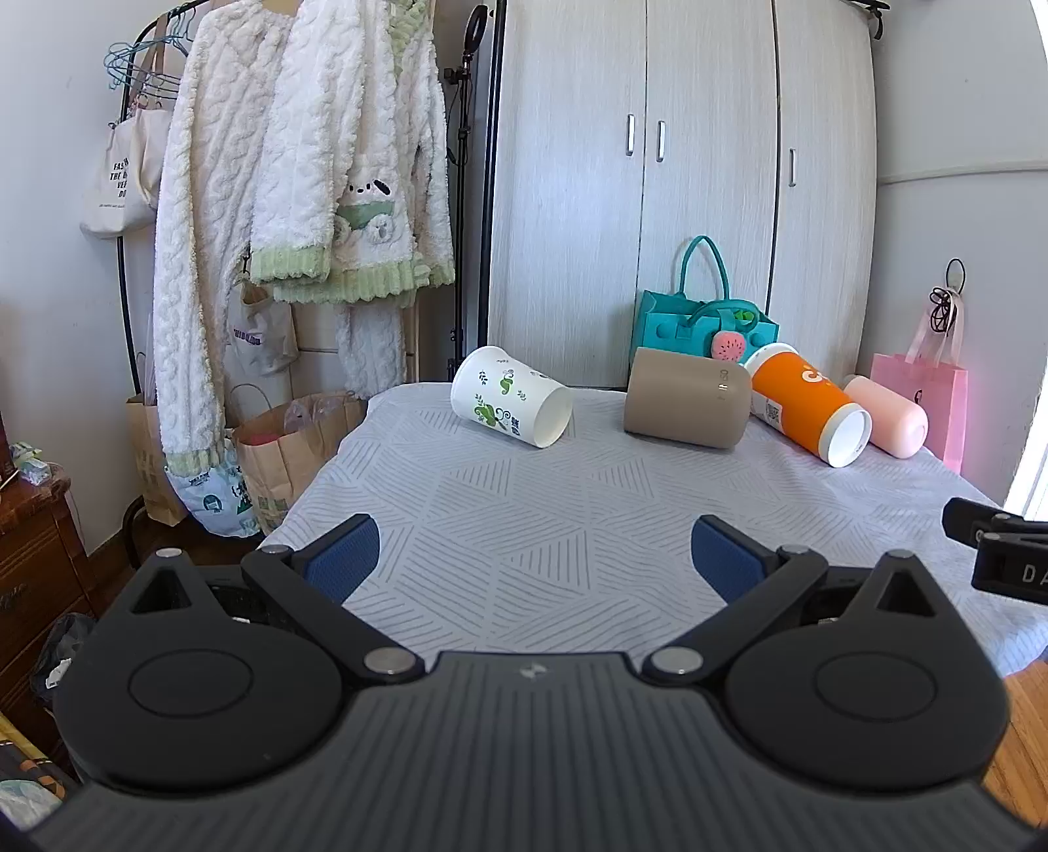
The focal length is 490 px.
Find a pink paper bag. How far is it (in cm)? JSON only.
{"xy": [933, 383], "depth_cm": 76.9}
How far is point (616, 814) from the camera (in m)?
0.033
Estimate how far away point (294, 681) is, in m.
0.048
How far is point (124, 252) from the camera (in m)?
0.895
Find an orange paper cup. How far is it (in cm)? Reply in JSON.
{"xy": [794, 398], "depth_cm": 40.2}
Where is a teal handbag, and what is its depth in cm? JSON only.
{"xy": [671, 324], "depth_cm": 89.7}
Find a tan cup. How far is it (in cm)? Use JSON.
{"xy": [682, 398], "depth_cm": 37.7}
